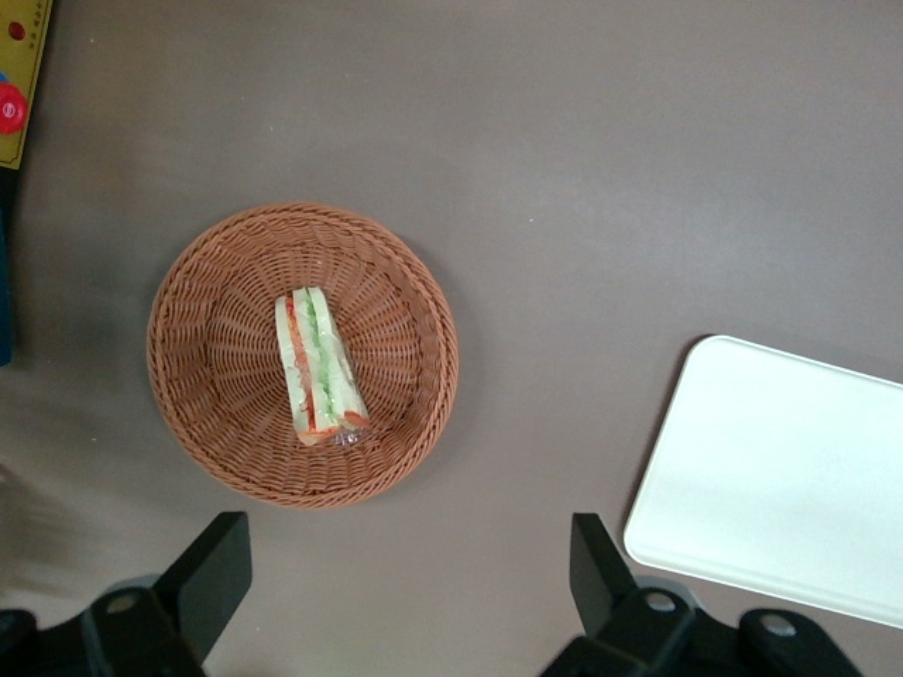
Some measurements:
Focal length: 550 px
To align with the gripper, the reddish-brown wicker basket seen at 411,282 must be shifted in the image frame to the right.
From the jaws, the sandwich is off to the left as seen in the photo.
